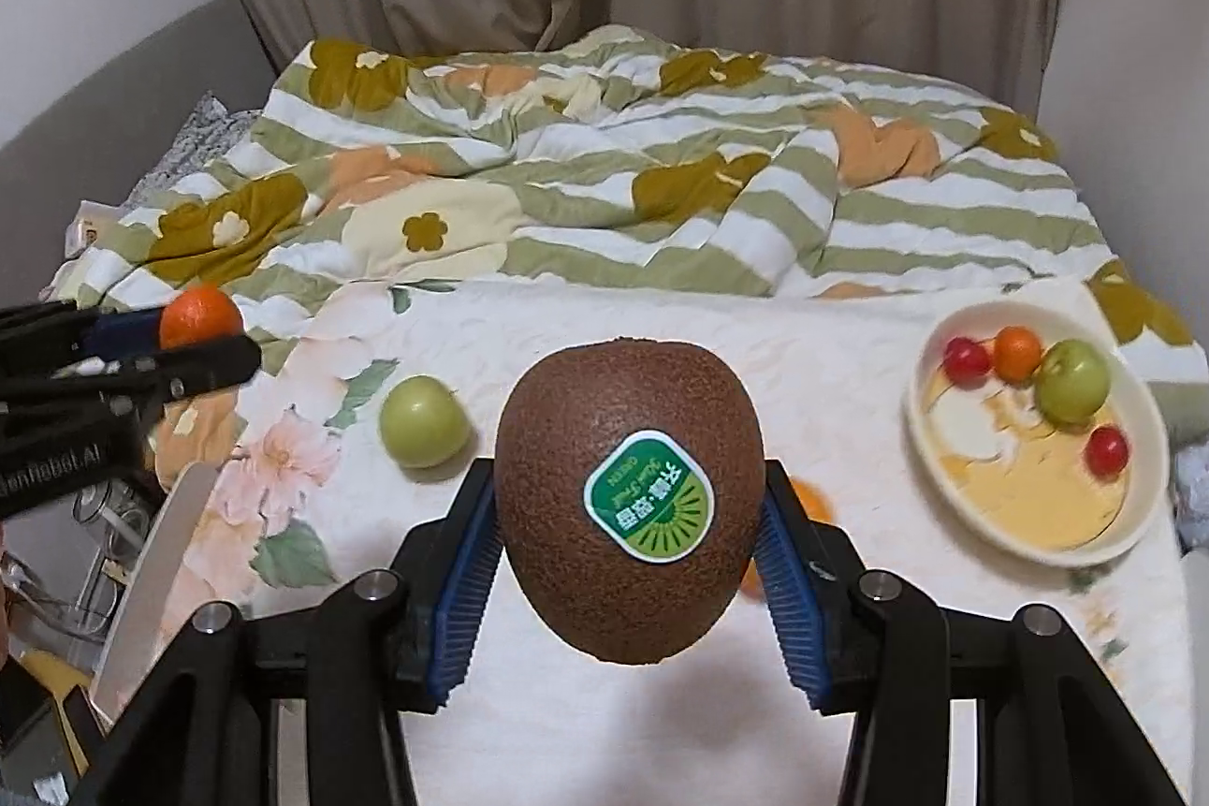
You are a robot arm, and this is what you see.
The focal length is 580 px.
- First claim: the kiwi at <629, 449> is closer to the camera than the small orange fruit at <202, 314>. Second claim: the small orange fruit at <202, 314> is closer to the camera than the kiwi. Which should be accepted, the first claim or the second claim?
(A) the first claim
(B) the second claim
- (A)
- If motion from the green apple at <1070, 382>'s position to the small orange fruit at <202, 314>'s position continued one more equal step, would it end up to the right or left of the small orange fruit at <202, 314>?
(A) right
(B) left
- (B)
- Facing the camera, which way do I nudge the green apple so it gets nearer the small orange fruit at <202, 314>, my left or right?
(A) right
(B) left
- (A)
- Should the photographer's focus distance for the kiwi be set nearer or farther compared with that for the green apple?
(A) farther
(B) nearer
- (B)
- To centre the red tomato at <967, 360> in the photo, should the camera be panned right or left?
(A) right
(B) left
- (A)
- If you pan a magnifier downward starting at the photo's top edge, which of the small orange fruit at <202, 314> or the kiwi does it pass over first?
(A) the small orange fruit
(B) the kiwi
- (A)
